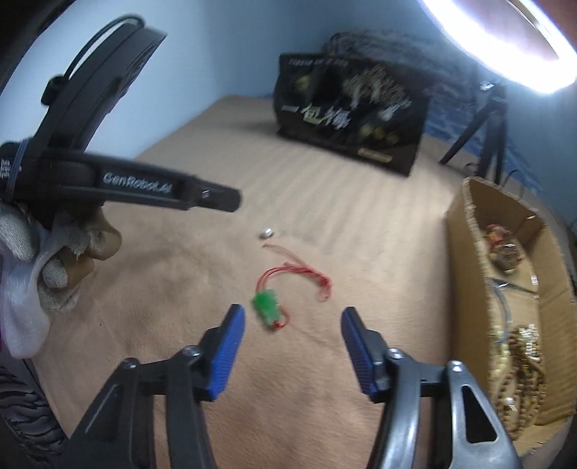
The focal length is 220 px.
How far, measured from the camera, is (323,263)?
194mm

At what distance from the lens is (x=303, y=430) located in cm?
11.5

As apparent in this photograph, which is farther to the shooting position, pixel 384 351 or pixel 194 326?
pixel 194 326

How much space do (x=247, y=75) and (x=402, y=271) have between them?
697 millimetres

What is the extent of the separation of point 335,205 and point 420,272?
116 mm

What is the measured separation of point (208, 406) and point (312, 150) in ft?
1.116

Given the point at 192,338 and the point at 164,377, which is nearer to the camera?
the point at 164,377

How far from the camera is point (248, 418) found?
4.76 inches

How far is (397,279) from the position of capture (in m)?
0.180

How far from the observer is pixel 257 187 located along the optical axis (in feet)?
0.864

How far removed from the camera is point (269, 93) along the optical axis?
2.109 ft

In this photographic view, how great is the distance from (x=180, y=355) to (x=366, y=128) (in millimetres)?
321

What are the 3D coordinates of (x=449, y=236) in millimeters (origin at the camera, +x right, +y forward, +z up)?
(177, 201, 17)

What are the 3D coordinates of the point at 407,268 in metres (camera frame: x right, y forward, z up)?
(0.109, 0.185, -0.017)

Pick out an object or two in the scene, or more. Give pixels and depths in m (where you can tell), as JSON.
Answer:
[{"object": "black printed bag", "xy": [346, 115], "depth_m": 0.269}, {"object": "open cardboard box", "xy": [465, 260], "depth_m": 0.146}, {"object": "green pendant", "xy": [266, 307], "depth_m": 0.170}, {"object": "pearl", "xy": [267, 233], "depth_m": 0.214}, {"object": "red cord", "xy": [324, 281]}]

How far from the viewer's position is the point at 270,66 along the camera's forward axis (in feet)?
1.862

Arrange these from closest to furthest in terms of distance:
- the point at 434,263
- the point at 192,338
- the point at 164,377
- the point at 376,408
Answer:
the point at 164,377 → the point at 376,408 → the point at 192,338 → the point at 434,263

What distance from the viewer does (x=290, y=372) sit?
0.141 m
